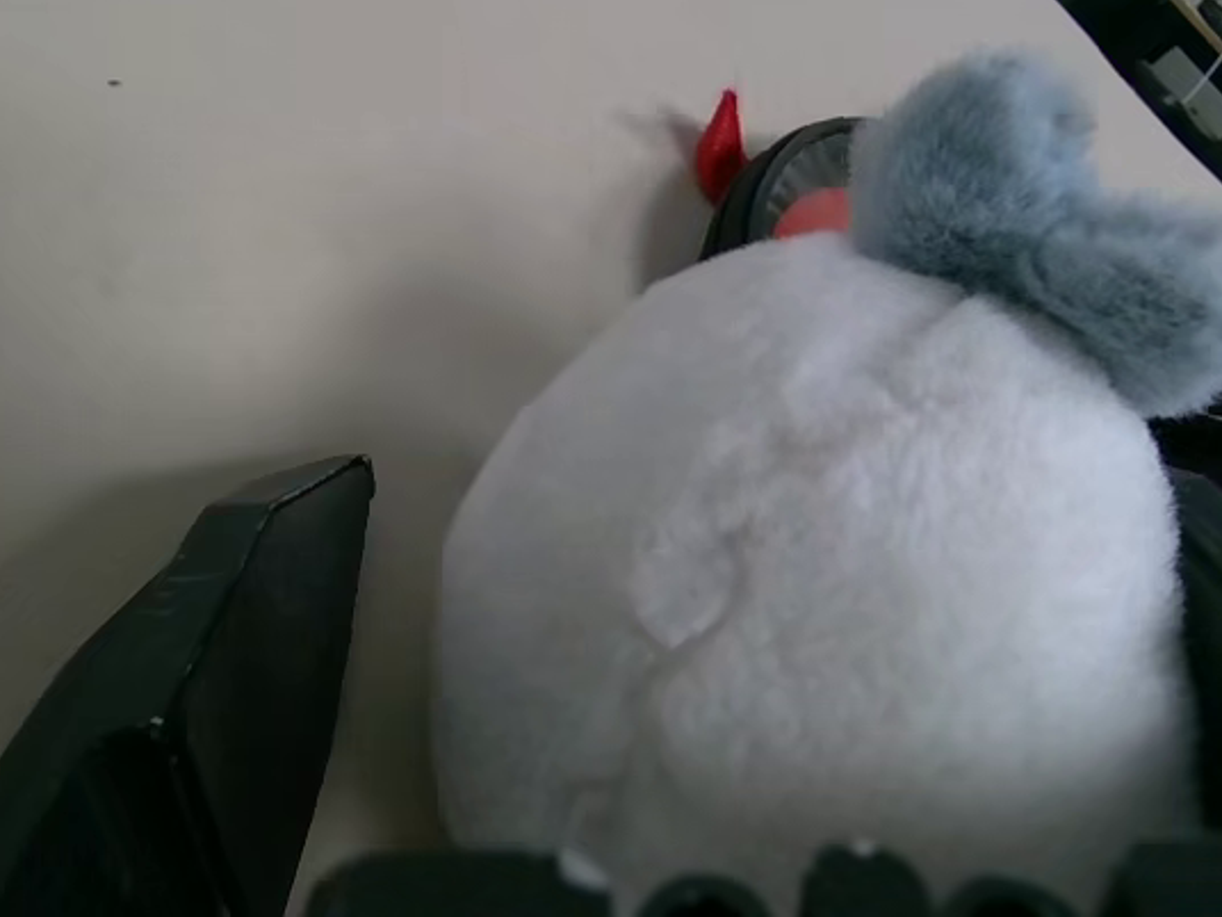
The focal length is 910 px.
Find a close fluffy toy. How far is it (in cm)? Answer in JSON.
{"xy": [840, 575], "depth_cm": 6.7}
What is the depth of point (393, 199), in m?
0.132
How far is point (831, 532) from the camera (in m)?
0.069
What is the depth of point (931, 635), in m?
0.066
